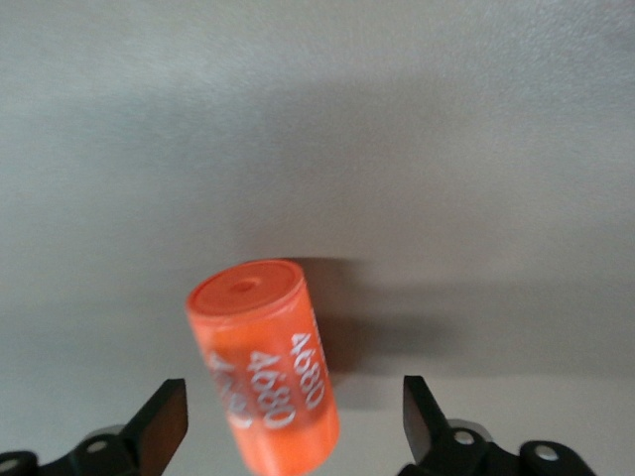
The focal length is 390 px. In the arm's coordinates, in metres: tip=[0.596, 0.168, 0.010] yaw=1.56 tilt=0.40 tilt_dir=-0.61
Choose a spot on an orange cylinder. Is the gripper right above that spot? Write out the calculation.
Orange cylinder: pixel (250, 312)
Spot straight below the gripper: (296, 387)
Error right in the picture: about -0.009 m
Error up in the picture: about 0.050 m
Picture right, in the arm's axes = (cos(yaw), sin(yaw)) = (cos(1.56), sin(1.56)) = (0.011, 1.000)
Picture up, in the arm's axes = (-sin(yaw), cos(yaw)) = (-1.000, 0.011)
Move = error right * picture right + error up * picture up = -0.009 * (0.011, 1.000) + 0.050 * (-1.000, 0.011) = (-0.050, -0.008) m
Goal = tip + move = (0.596, 0.168) + (-0.050, -0.008) = (0.546, 0.160) m
Distance to move = sqrt((-0.050)^2 + (-0.008)^2) = 0.051 m
Lined up (within 0.02 m)? 0.051 >= 0.02, so no
